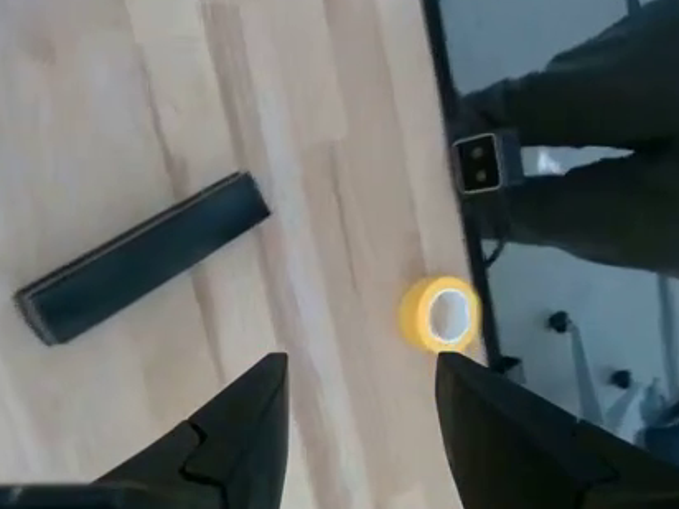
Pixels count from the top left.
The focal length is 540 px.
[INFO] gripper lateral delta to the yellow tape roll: right: 9.2 cm
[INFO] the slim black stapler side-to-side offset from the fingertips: left: 10.0 cm
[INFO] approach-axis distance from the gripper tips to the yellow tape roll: 28.7 cm
